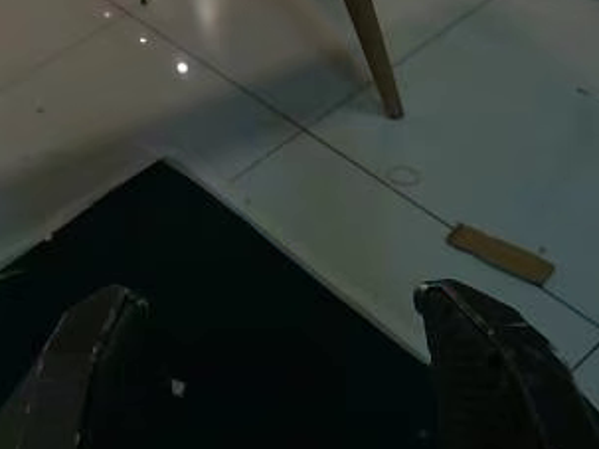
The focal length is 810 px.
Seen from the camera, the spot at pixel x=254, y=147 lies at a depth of 127 cm.
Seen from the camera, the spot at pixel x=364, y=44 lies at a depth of 119 cm.
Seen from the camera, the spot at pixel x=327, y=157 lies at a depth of 124 cm.
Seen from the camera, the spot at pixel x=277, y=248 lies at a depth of 114 cm.
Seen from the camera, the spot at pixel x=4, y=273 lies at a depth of 116 cm.
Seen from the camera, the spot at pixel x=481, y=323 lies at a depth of 9 cm.
